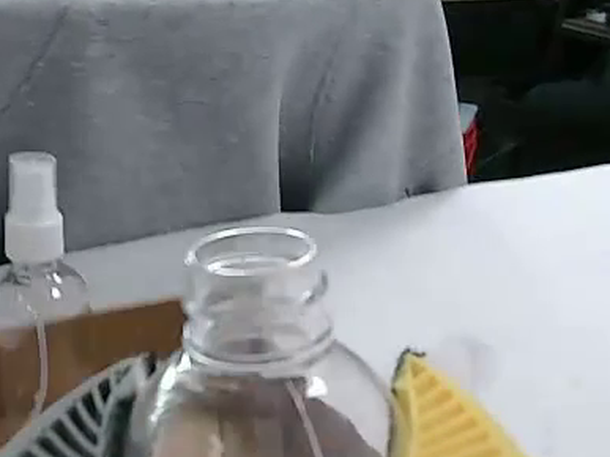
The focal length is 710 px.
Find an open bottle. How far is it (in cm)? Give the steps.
Position in the image: (257, 385)
Edges: (147, 415), (390, 415)
Span in the image = 390 - 147 = 243 px
Actual span: about 3.5 cm
Depth = focal length * actual span / span in the image = 710 * 3.5 / 243 = 10.2 cm
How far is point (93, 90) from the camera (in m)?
0.47
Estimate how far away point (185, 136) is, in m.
0.50
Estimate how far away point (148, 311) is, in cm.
35.1
